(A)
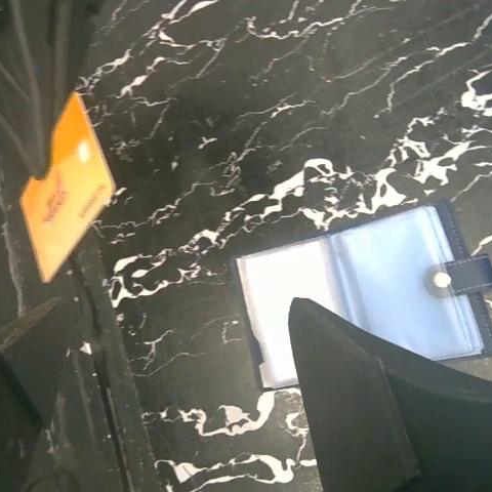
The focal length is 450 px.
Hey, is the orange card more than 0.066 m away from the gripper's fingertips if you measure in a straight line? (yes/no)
Yes
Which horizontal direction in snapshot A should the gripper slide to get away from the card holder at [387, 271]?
Left
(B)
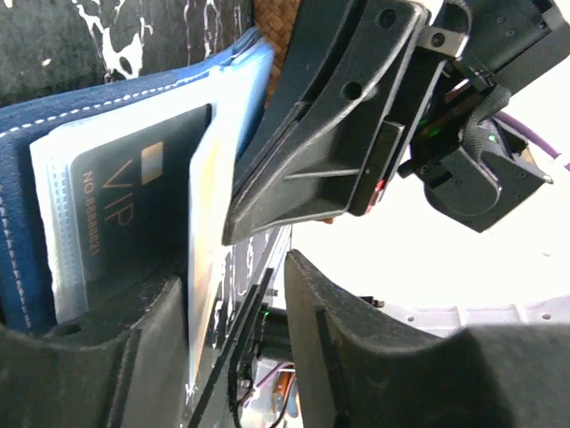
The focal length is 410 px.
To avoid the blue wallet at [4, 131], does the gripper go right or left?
Right
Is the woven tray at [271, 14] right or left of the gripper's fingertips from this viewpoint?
Right
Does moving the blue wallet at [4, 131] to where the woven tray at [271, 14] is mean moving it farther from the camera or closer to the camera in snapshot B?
Farther
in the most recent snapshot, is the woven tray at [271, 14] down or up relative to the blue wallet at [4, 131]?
Up
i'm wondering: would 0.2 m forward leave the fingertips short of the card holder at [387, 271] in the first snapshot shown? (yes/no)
No
